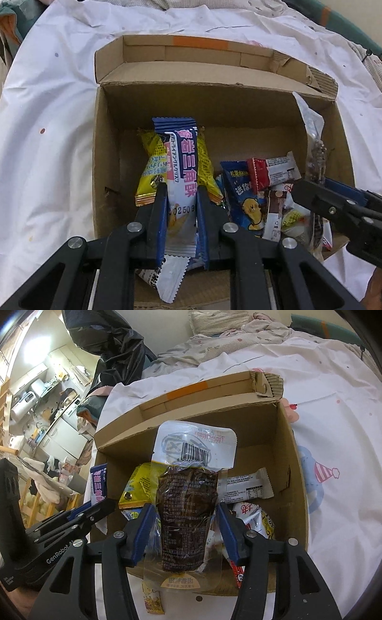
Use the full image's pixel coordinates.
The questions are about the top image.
distance from the open cardboard box seen at (107,159) to the yellow bag seen at (147,172)? No need to be exact. Answer in a sentence.
A string stretched from the open cardboard box seen at (107,159) to the yellow bag seen at (147,172) would measure 4 centimetres.
distance from the blue-and-white snack bar seen at (183,166) to the spot at (61,177)? No need to be exact. Answer in a sentence.
A string stretched from the blue-and-white snack bar seen at (183,166) to the spot at (61,177) would measure 22 centimetres.
distance from the spot at (25,69) to the spot at (123,241)? No need to be exact. Answer in a sentence.
A string stretched from the spot at (25,69) to the spot at (123,241) would measure 38 centimetres.
distance from the spot at (77,117) to the spot at (33,100)? No need to be exact. Answer in a sentence.
A string stretched from the spot at (77,117) to the spot at (33,100) would measure 10 centimetres.
distance from the spot at (300,219) to the spot at (84,59)? No need to be exact. Answer in a sentence.
A string stretched from the spot at (300,219) to the spot at (84,59) would measure 47 centimetres.
